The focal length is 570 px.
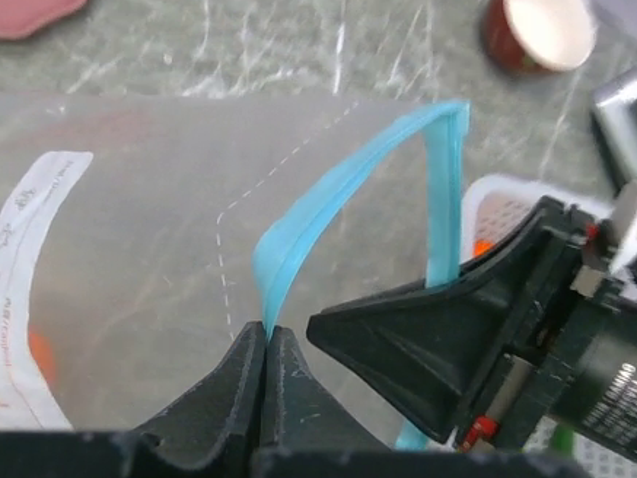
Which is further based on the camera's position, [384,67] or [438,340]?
[384,67]

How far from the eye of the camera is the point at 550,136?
2.066 feet

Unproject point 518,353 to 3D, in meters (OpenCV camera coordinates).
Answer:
(0.076, 0.044, 0.217)

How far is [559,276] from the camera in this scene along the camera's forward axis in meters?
0.205

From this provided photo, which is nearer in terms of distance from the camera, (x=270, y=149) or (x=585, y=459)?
(x=270, y=149)

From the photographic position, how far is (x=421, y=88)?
56.5 cm

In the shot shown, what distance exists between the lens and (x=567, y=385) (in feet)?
0.686

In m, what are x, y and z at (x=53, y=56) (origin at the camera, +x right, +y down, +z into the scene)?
(-0.195, -0.135, 0.417)

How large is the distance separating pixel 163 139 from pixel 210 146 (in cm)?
3.7

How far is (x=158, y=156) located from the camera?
443mm

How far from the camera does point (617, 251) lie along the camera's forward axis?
0.664ft

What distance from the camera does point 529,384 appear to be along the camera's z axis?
20.8cm

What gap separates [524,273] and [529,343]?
0.027 m

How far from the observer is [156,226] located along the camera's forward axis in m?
0.433

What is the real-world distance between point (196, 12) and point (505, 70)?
1.085ft

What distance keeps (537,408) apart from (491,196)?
0.252 metres

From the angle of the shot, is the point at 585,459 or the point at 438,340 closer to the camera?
the point at 438,340

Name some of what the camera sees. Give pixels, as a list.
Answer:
- zipper (334,194)
